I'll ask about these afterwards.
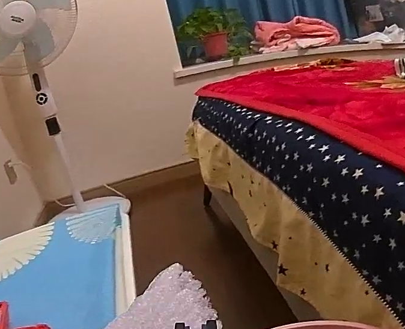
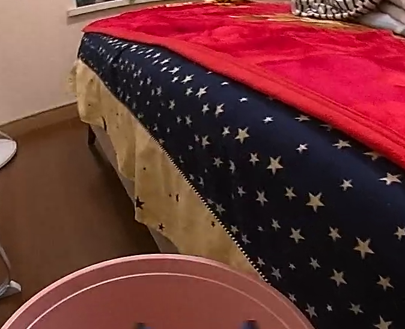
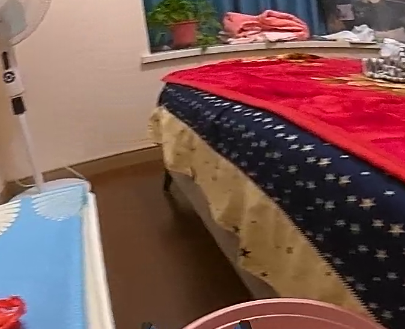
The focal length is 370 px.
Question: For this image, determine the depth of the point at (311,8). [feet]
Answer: 7.7

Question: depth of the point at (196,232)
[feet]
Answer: 3.8

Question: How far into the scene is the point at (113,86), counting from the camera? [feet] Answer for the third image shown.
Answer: 5.2

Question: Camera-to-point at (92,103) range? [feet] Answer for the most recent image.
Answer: 5.2

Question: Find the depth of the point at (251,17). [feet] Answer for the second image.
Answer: 2.3

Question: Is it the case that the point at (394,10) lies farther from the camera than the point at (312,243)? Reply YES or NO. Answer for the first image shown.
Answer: YES

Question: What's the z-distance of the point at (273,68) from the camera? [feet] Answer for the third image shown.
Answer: 3.1

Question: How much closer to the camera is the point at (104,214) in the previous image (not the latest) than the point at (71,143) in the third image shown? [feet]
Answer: 2.1

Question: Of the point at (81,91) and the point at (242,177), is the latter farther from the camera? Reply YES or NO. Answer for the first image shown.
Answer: NO

